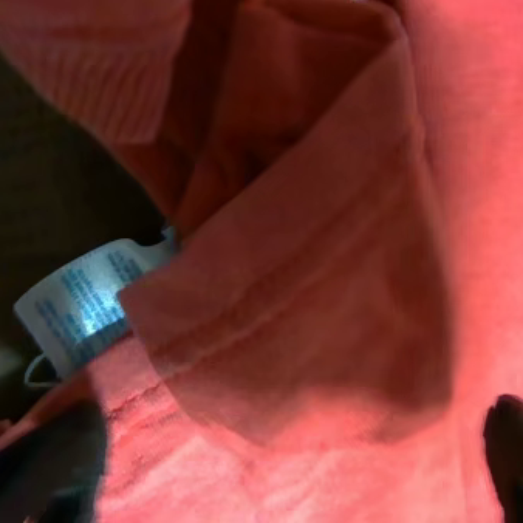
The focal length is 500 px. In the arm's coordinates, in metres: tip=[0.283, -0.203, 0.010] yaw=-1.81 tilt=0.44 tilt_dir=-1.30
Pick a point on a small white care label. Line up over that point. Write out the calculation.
Small white care label: pixel (85, 307)
Going straight down, the gripper lands at: (286, 412)
Gap right in the picture ~ -0.034 m
Gap up in the picture ~ 0.022 m
Picture right, in the arm's axes = (cos(yaw), sin(yaw)) = (cos(-1.81), sin(-1.81)) = (-0.237, -0.972)
Picture up, in the arm's axes = (-sin(yaw), cos(yaw)) = (0.972, -0.237)
Move = gap right * picture right + gap up * picture up = -0.034 * (-0.237, -0.972) + 0.022 * (0.972, -0.237) = (0.029, 0.028) m
New position = tip + move = (0.283, -0.203) + (0.029, 0.028) = (0.312, -0.175) m
Distance to move = sqrt(0.029**2 + 0.028**2) = 0.040 m
Lined up before the move (within 0.02 m)? 0.040 >= 0.02, so no
